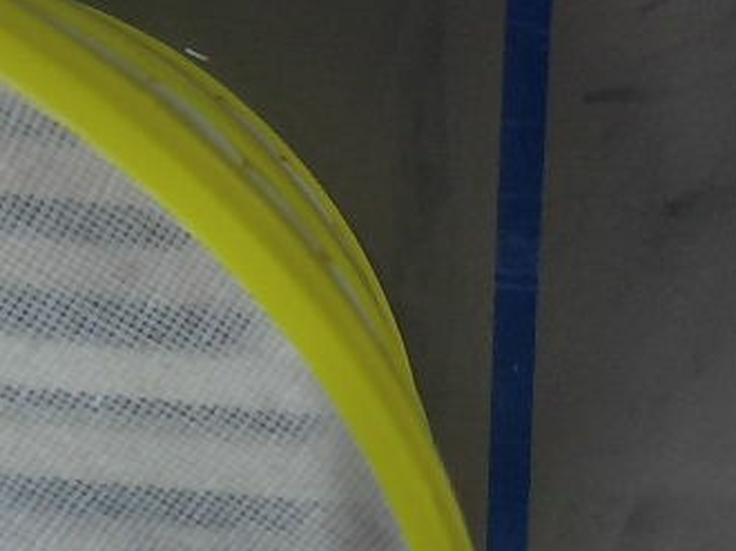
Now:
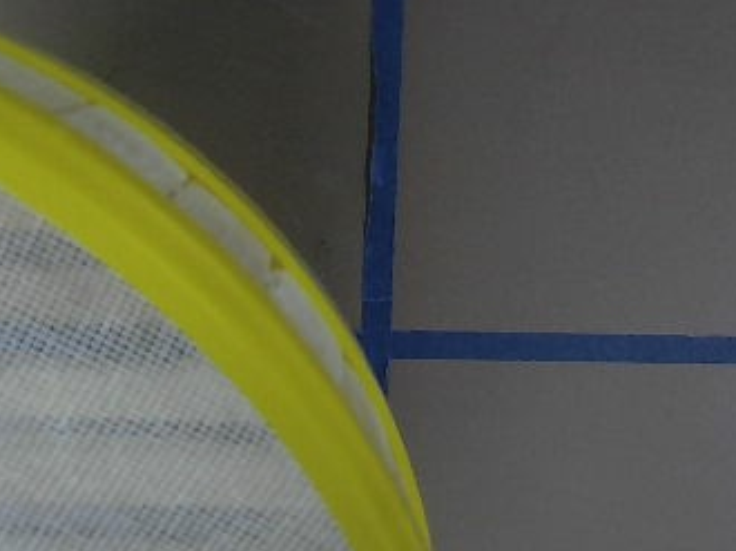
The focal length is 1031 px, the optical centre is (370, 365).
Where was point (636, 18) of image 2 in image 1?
out of view
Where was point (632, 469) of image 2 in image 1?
out of view
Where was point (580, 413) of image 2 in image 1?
out of view
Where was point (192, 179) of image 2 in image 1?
moved
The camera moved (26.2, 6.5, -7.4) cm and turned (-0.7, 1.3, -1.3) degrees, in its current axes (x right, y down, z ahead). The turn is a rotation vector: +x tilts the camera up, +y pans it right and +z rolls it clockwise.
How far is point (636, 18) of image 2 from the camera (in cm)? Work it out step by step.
Same point in image 1: out of view, so can't triangulate
Depth ~ 32.4 cm
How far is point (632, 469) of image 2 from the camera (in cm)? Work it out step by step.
Same point in image 1: out of view, so can't triangulate
Depth ~ 36.5 cm
